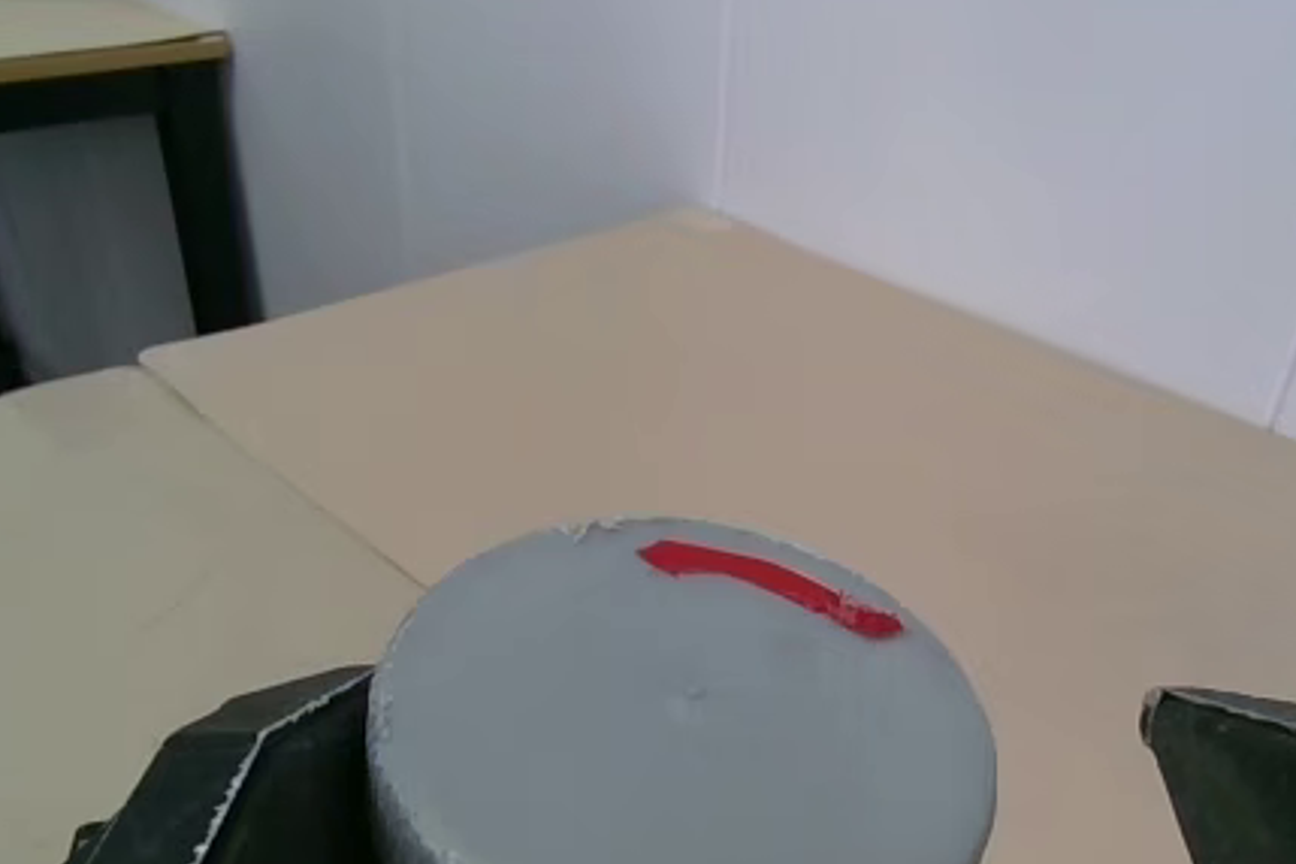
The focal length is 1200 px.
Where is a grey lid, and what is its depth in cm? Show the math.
Pixel: (690, 802)
Endpoints: (373, 780), (992, 780)
Apparent span = 992 − 373 = 619 px
True span ≈ 4.2 cm
Distance from the camera = focal length × true span ÷ apparent span = 1200 × 4.2 ÷ 619 = 8.1 cm
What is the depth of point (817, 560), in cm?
9.4
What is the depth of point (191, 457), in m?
0.505
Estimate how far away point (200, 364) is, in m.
0.578
